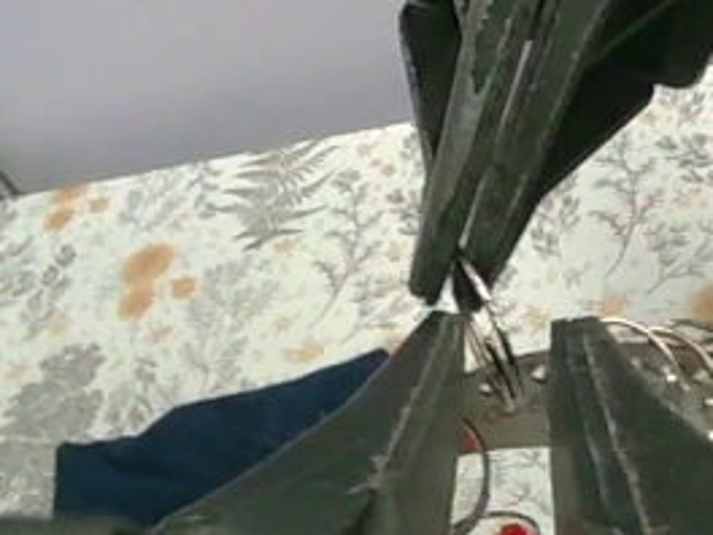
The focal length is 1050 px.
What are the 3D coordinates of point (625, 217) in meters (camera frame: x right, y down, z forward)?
(0.176, -0.033, 0.670)

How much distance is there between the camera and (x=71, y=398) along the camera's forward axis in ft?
2.528

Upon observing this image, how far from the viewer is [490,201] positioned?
5.91 inches

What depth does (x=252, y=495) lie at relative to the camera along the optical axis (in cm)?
8.6

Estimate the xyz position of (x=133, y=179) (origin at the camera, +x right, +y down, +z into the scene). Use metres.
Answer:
(-0.189, -0.078, 0.949)

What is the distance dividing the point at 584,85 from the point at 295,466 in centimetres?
11.7

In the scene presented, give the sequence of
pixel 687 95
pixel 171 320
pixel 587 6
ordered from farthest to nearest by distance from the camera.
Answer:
pixel 171 320 → pixel 687 95 → pixel 587 6

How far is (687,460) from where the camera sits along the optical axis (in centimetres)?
8.8

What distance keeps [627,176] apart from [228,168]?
353mm

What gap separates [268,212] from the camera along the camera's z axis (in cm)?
83.5

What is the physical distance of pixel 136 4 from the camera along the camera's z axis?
881mm

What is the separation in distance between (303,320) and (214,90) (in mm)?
290

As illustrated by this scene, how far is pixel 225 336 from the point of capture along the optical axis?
0.750 m

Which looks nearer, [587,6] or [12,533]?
[12,533]

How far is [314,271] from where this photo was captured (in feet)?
2.498

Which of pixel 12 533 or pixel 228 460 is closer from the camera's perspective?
pixel 12 533

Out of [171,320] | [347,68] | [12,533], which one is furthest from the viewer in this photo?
[347,68]

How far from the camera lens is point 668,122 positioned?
0.716 m

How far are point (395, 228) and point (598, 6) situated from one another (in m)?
0.610

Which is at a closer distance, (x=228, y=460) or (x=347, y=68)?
(x=228, y=460)

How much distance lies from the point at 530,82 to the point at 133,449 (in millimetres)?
526

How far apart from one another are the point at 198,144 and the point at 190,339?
0.271m

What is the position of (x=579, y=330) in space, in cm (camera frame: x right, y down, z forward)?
(2.8, 0.8, 13.0)
